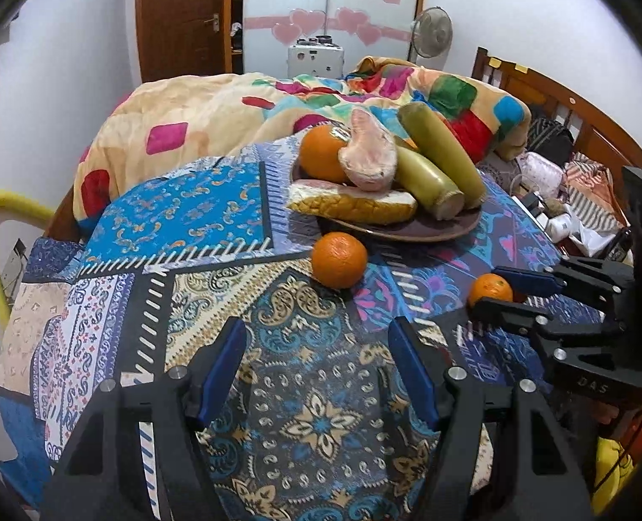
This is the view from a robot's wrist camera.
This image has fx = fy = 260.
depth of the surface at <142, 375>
Approx. 120 mm

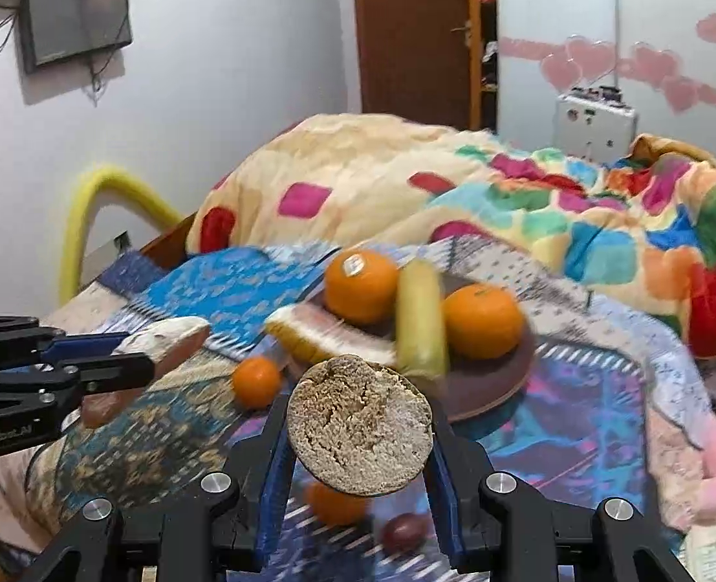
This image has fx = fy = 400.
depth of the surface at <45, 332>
Approx. 169 mm

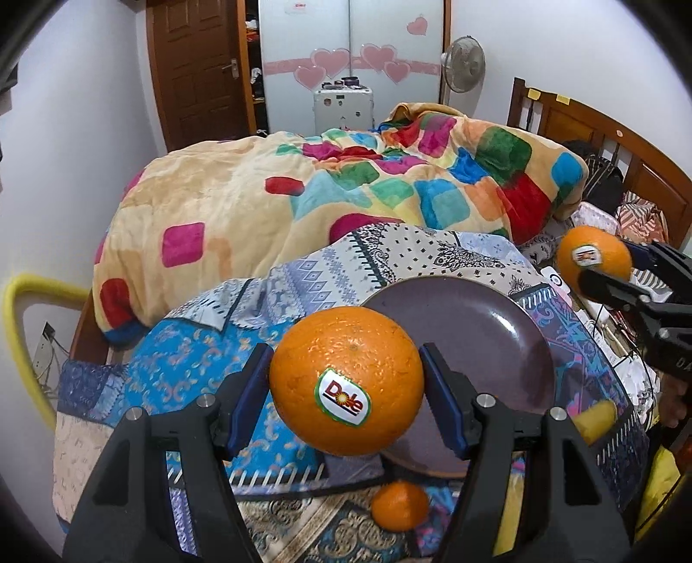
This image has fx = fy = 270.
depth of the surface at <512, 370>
Approx. 195 mm

